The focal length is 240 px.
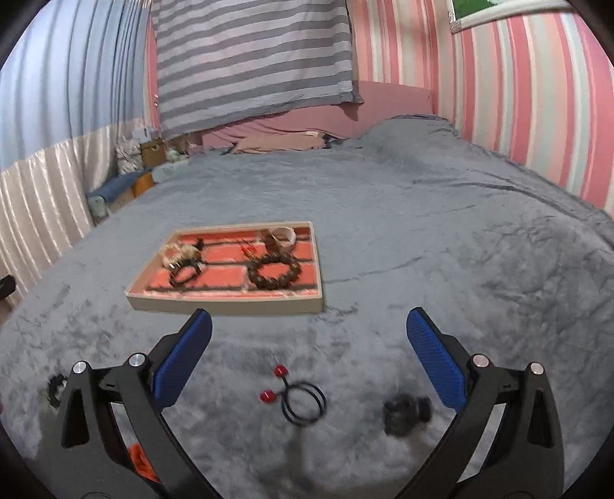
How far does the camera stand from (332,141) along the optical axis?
1700 mm

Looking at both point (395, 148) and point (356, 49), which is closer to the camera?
point (395, 148)

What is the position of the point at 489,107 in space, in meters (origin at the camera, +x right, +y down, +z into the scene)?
(1.088, -0.819, 0.918)

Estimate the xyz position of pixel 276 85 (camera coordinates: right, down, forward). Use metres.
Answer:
(-0.236, -1.248, 1.554)

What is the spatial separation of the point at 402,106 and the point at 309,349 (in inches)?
78.43

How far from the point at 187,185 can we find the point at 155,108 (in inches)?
63.87

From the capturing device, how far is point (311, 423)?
19.7 centimetres

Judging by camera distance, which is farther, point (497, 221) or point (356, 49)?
point (356, 49)

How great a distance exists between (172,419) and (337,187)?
785mm

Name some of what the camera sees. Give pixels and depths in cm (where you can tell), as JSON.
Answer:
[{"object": "black cord bracelet", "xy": [185, 275]}, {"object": "grey bedspread", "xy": [422, 229], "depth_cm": 51.1}, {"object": "brown bead bracelet", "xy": [273, 270]}, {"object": "red charm", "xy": [249, 249], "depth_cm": 48.8}]

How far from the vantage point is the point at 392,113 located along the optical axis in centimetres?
163.2

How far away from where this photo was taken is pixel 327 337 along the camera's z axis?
0.30m

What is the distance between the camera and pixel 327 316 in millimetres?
331

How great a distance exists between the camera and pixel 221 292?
376 mm

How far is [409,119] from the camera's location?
1.46m

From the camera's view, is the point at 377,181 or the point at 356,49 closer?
the point at 377,181

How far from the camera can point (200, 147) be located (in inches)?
72.11

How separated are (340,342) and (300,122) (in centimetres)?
180.3
